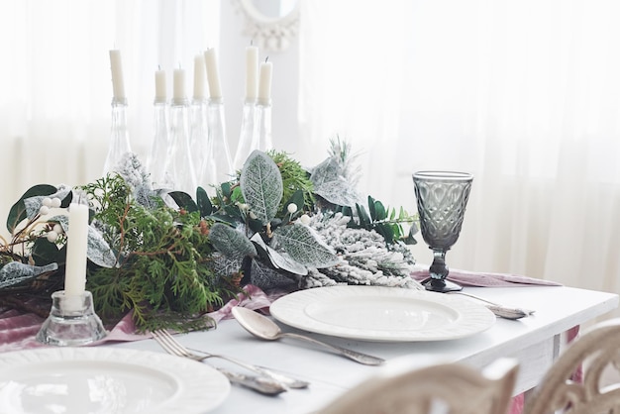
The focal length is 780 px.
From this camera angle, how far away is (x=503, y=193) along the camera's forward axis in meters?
2.82

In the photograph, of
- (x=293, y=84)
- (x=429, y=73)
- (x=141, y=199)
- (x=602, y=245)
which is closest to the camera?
(x=141, y=199)

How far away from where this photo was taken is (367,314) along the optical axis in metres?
1.07

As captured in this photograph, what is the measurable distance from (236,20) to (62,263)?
299cm

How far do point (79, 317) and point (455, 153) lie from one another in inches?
89.8

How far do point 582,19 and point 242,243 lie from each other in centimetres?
192

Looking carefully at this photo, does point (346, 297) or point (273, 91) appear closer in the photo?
point (346, 297)

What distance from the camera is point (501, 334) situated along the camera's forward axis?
1.02 metres

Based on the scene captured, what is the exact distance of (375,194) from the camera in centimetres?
326

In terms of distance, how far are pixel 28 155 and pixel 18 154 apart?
42 millimetres

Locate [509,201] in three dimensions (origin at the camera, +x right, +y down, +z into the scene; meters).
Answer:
(0.72, -0.02, 2.82)

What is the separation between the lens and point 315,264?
113 centimetres

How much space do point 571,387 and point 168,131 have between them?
89 centimetres

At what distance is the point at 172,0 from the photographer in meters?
3.75

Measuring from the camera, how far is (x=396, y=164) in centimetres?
318

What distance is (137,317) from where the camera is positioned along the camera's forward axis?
991mm

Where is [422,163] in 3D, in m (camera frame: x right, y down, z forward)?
(0.45, -0.17, 3.10)

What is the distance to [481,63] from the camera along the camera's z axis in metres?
2.87

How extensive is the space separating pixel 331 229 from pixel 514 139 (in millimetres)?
1739

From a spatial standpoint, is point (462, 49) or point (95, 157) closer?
point (462, 49)

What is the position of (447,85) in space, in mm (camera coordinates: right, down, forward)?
(531, -470, 3006)

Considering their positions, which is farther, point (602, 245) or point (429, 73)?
point (429, 73)

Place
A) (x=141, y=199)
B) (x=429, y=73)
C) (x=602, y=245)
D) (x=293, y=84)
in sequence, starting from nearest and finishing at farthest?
(x=141, y=199)
(x=602, y=245)
(x=429, y=73)
(x=293, y=84)
